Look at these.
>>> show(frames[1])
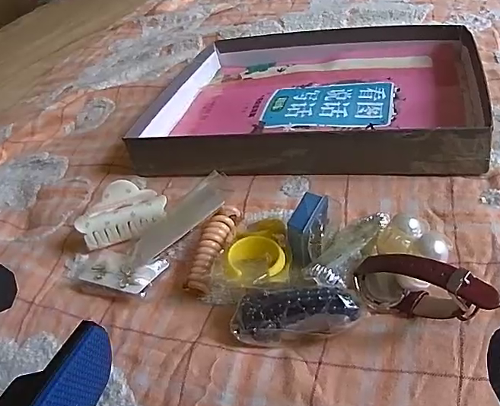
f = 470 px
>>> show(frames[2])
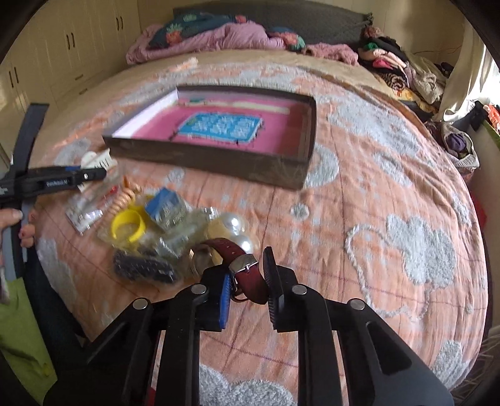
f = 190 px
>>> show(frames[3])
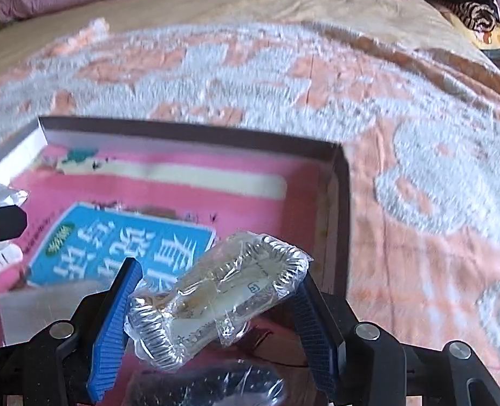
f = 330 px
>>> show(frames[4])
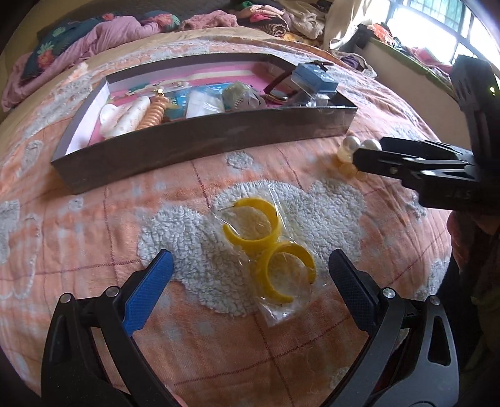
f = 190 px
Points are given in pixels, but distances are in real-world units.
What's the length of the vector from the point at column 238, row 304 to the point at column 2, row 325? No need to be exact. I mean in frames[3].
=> 15 cm
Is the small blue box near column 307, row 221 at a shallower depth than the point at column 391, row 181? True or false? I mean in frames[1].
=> true
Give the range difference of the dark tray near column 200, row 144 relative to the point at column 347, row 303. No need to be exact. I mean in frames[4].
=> 6 cm
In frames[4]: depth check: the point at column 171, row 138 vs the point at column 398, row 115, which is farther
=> the point at column 398, row 115
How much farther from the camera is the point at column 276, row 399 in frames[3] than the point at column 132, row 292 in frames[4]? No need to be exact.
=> 6 cm
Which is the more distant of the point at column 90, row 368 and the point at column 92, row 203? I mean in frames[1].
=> the point at column 92, row 203
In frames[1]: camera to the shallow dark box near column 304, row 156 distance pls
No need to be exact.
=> 35 cm
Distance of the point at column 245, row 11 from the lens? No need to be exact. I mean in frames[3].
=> 74 cm
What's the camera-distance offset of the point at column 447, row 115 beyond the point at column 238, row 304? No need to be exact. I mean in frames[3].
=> 26 cm
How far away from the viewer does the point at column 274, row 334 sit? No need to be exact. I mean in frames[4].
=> 9 cm
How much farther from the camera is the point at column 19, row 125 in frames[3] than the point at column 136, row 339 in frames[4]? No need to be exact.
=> 27 cm
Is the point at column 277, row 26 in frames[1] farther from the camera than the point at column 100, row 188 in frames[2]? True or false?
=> true
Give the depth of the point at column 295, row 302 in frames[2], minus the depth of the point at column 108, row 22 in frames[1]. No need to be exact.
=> -90 cm
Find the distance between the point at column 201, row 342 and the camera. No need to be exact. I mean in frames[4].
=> 8 cm
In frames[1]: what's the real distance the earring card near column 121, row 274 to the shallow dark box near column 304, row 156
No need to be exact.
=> 16 cm
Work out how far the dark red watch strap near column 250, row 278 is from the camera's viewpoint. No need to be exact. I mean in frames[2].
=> 9 cm
